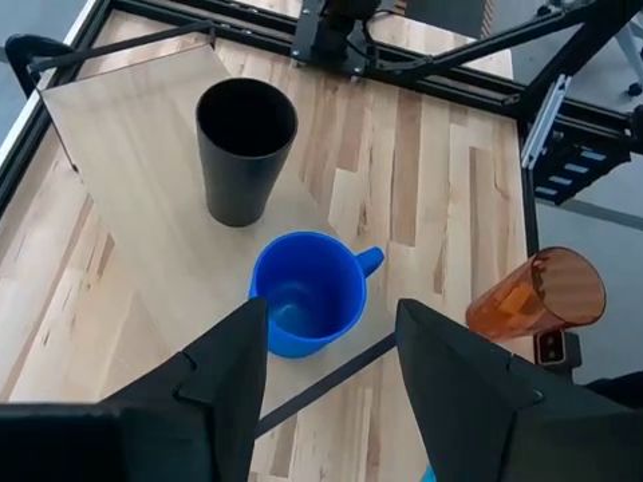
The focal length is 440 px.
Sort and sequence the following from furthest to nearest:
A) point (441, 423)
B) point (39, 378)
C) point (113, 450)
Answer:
1. point (39, 378)
2. point (441, 423)
3. point (113, 450)

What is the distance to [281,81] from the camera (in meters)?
0.710

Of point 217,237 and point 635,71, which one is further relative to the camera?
point 635,71

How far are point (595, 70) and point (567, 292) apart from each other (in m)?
2.575

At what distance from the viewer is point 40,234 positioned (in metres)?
0.516

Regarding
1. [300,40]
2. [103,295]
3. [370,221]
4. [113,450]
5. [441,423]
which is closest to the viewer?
[113,450]

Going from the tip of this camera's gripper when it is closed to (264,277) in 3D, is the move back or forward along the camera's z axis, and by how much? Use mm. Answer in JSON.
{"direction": "forward", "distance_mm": 244}

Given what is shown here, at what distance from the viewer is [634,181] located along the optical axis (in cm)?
222.2

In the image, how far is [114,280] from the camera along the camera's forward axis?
513mm

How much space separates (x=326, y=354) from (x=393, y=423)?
0.193m

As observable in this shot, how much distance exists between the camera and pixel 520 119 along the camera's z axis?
2.608ft

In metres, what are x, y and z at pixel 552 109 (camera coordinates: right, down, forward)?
(0.378, -0.217, 0.729)

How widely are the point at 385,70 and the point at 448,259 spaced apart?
1.115 ft

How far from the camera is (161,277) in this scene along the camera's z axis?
0.384 meters

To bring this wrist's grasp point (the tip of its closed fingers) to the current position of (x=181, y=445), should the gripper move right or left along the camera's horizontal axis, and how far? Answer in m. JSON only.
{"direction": "left", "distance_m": 0.020}

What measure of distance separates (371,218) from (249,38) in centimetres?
37.1

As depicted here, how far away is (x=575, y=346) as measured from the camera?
567mm

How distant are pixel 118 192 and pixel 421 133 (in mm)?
503

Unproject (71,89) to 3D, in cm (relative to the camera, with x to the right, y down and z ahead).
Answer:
(-26.6, -16.2, 44.7)

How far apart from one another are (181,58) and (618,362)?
196.4 centimetres

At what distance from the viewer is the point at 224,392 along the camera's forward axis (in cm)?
6.2

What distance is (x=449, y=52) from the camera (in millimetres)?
710

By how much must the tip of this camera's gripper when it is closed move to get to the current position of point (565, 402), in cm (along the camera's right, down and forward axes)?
(2.9, 0.2, -4.9)

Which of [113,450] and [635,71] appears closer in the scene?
[113,450]

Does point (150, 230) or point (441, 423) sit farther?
point (150, 230)

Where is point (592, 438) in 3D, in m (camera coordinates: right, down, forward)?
(0.030, 0.022, 0.048)

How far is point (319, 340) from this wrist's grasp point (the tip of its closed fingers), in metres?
0.196
